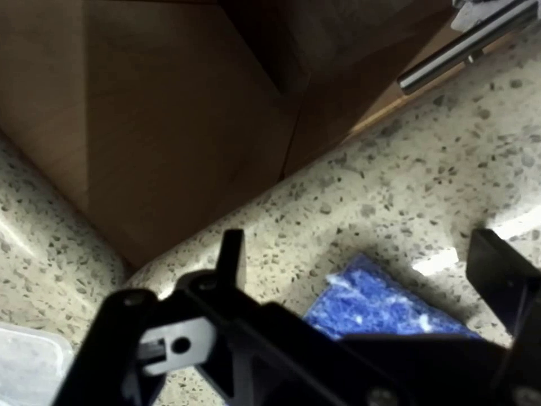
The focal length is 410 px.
<question>Which of the spot at [242, 318] or the spot at [332, 25] is the shorter distance from the camera?
a: the spot at [332, 25] b: the spot at [242, 318]</question>
<answer>b</answer>
<question>distance from camera to the spot at [14, 233]?
a: 0.100m b: 0.053m c: 0.354m d: 0.189m</question>
<answer>d</answer>
<question>If I'm looking through this camera, how far away is the spot at [225, 218]?
a: 0.189m b: 0.542m c: 0.320m</question>
<answer>a</answer>
<question>Seen from the camera, which is farther off, the spot at [459, 322] or the spot at [74, 141]?
a: the spot at [459, 322] b: the spot at [74, 141]</question>
<answer>b</answer>
<question>How much is the distance from the spot at [225, 218] to the spot at [242, 318]?
a: 0.099m b: 0.066m</question>
<answer>a</answer>
